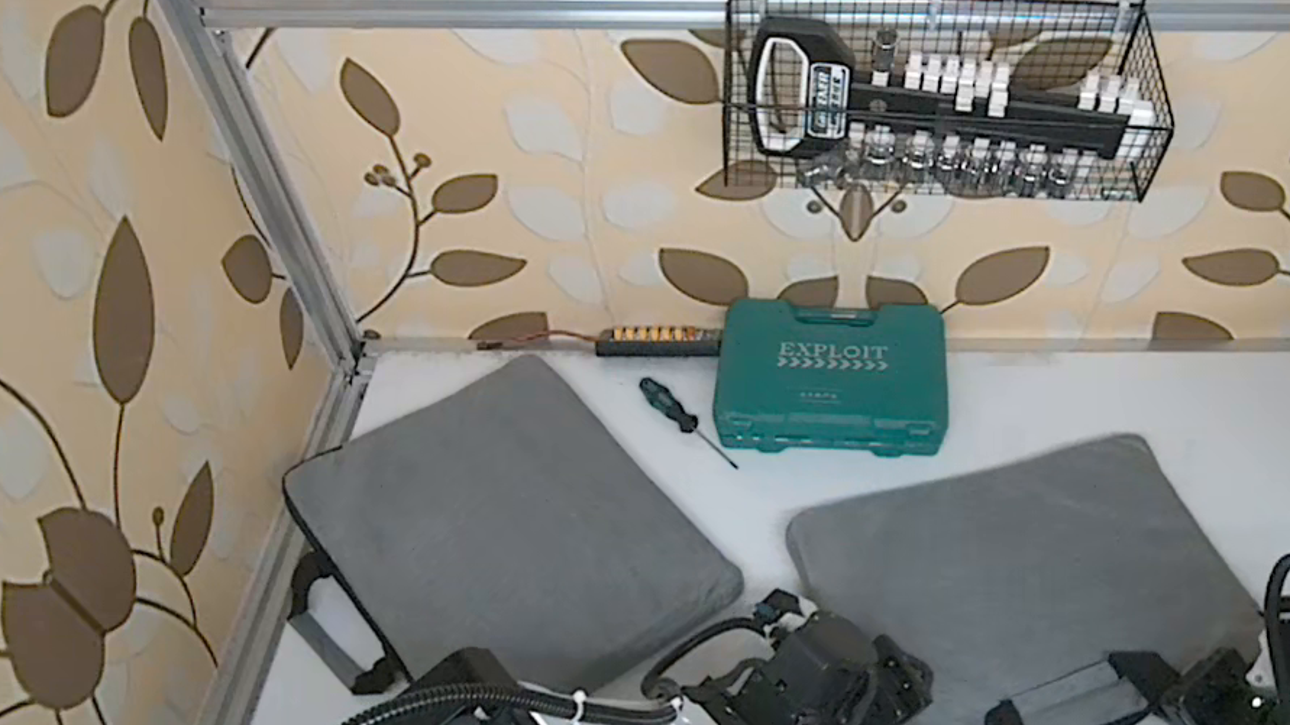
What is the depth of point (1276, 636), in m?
0.73
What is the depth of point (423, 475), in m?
1.09
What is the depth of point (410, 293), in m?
1.22
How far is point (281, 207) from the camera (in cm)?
110.1
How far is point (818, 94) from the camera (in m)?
0.86
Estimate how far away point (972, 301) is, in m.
1.23
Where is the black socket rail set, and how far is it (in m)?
(801, 84), 0.860 m
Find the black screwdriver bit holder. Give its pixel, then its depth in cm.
(616, 337), 122.3 cm
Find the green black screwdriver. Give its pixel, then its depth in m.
(652, 388), 1.175 m
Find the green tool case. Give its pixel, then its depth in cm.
(797, 378), 115.2 cm
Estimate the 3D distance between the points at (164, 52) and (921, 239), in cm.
73.8
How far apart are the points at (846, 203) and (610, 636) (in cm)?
51.0
